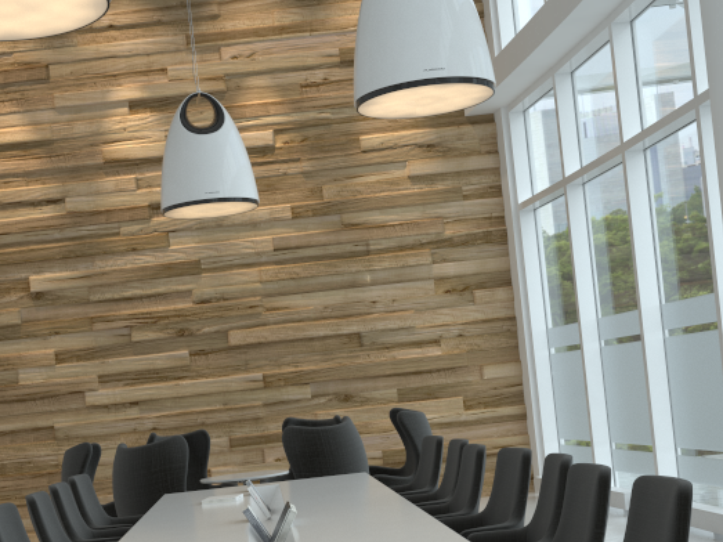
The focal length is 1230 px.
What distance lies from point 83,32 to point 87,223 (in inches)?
84.8

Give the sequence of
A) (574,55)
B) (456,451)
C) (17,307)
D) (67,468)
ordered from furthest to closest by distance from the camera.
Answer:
(17,307) → (574,55) → (67,468) → (456,451)

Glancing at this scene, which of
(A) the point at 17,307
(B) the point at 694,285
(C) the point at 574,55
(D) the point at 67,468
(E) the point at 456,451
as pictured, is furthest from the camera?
(A) the point at 17,307

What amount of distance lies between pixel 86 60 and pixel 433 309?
4807 mm

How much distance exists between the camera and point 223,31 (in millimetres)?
14078

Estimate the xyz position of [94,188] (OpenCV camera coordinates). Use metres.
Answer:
(-3.00, -0.92, 13.84)

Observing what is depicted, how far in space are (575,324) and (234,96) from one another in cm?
462

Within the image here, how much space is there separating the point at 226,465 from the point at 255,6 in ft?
17.0

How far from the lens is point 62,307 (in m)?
13.7

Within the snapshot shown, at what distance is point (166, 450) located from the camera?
9.43 m

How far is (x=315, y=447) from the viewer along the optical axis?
31.0ft

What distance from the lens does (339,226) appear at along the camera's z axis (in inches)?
550

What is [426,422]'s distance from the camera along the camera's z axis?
10.8 meters

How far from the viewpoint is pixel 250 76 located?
46.2 feet

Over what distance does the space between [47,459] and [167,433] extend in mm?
1390

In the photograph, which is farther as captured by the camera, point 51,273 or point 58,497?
point 51,273

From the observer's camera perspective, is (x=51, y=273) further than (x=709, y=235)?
Yes

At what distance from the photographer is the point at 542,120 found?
13.3 meters

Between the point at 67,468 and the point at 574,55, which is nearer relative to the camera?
the point at 67,468

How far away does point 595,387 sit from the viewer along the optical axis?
12060 millimetres

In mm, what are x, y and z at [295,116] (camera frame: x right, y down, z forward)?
(-752, -1719, 14039)

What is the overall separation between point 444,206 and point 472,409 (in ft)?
7.58

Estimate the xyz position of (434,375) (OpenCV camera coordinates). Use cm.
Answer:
(83, 118, 1385)
